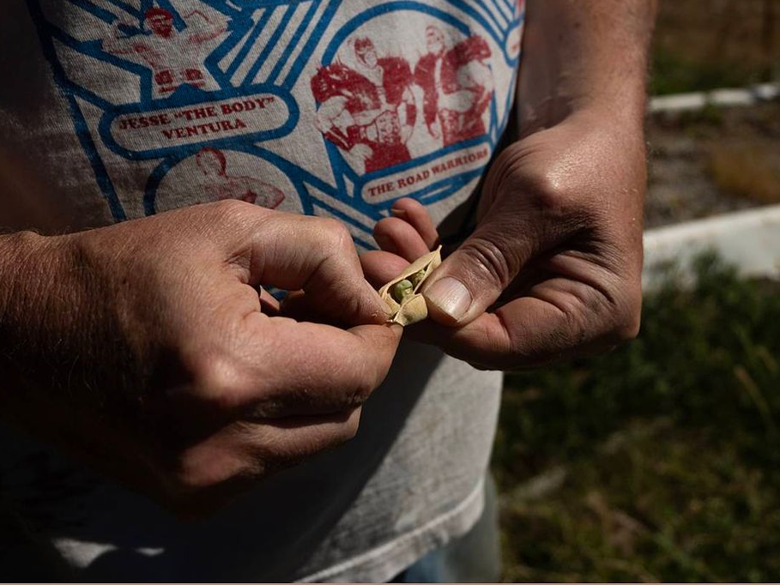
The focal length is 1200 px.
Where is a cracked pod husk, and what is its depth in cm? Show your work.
Pixel: (409, 291)
Opposite edges: (394, 322), (438, 247)
Apparent size = √((438 − 394)² + (322 − 247)²) = 87 px
Real size ≈ 2.4 cm
Depth = focal length × real size / apparent size = 1200 × 2.4 / 87 = 33.1 cm
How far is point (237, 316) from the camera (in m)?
0.289
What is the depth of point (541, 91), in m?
0.383
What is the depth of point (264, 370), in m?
0.288
